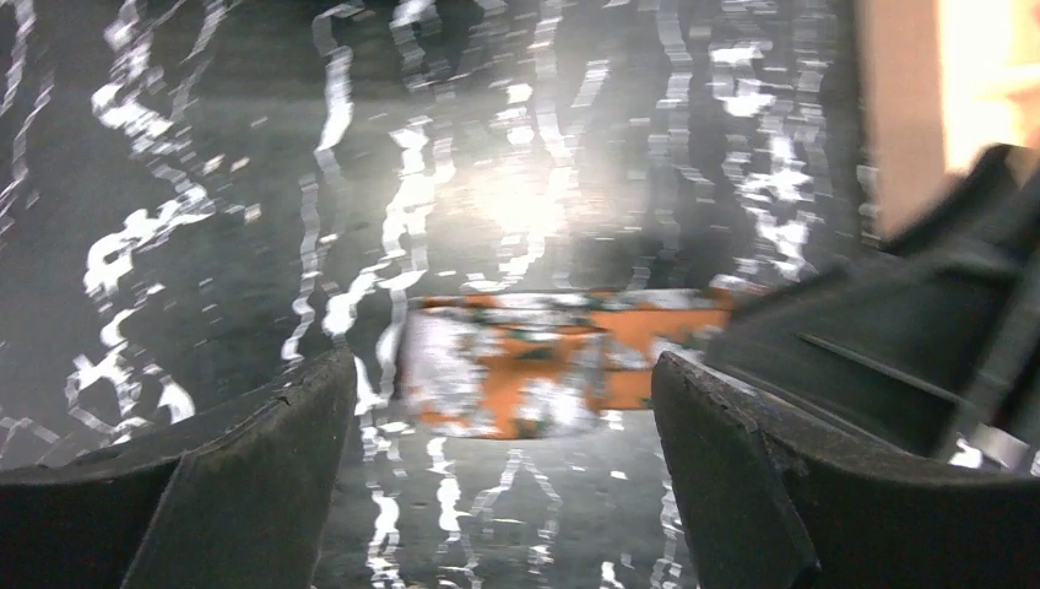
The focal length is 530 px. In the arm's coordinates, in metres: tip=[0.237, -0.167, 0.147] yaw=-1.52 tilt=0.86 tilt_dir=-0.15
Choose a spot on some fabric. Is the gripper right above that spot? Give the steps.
Fabric: pixel (521, 361)
Spot straight below the gripper: (461, 331)
Error right in the image: about 0.025 m
Error up in the image: about -0.012 m
Image right, in the arm's axes = (cos(yaw), sin(yaw)) = (cos(-1.52), sin(-1.52)) = (0.051, -0.999)
Image up, in the arm's axes = (-sin(yaw), cos(yaw)) = (0.999, 0.051)
Move = error right * image right + error up * image up = 0.025 * (0.051, -0.999) + (-0.012) * (0.999, 0.051) = (-0.011, -0.026) m
Goal = tip + move = (0.237, -0.167) + (-0.011, -0.026) = (0.226, -0.193) m
Length of the move = sqrt((-0.011)^2 + (-0.026)^2) = 0.028 m
Lined up (within 0.02 m)? 0.028 >= 0.02, so no
